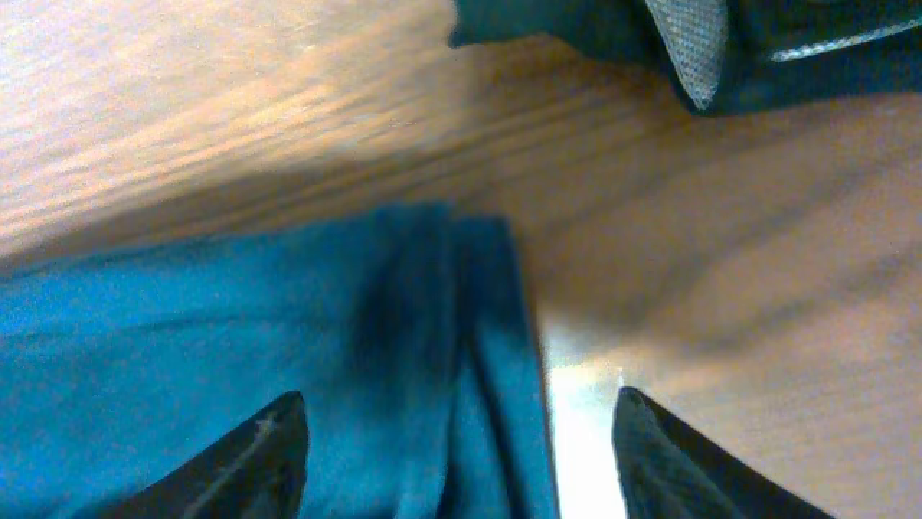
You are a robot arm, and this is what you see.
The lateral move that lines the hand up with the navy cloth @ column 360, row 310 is 31 mm left.
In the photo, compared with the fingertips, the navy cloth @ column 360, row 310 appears higher.
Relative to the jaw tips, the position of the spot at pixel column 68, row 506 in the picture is lower.
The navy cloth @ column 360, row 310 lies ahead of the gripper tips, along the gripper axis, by 58 mm.
